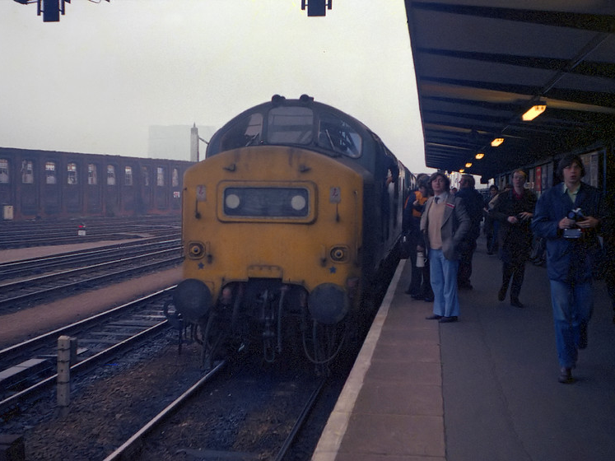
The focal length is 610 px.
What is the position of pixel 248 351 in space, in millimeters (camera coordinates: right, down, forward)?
(-719, 1461, 7326)

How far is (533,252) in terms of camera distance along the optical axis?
571 inches

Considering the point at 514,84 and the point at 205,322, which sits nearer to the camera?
the point at 205,322

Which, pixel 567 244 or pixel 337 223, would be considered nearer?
pixel 567 244

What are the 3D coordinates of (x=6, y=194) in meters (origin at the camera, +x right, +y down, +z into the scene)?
(-18.03, -2.15, 35.97)

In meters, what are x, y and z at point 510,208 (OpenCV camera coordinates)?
(2.74, -0.29, 8.24)

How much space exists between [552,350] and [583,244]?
1740 mm

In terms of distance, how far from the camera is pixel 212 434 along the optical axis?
560 cm

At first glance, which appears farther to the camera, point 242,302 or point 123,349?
point 123,349

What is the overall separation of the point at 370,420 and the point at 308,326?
2109 millimetres

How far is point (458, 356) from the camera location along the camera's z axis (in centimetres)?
606

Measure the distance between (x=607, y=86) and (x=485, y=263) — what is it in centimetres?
734

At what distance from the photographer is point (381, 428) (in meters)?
4.25

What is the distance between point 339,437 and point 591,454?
156 cm

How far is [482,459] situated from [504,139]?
11621 mm

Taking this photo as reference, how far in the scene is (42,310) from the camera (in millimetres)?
11187

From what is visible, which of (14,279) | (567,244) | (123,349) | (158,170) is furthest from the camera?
(158,170)

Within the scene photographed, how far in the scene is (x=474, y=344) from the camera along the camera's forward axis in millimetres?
6535

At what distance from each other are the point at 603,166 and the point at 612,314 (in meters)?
3.54

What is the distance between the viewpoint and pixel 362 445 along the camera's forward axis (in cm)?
396

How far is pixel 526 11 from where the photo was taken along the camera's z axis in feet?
20.0

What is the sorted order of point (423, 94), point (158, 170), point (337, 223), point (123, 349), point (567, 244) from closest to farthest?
point (567, 244) < point (337, 223) < point (123, 349) < point (423, 94) < point (158, 170)

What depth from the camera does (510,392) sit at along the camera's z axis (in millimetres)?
4946
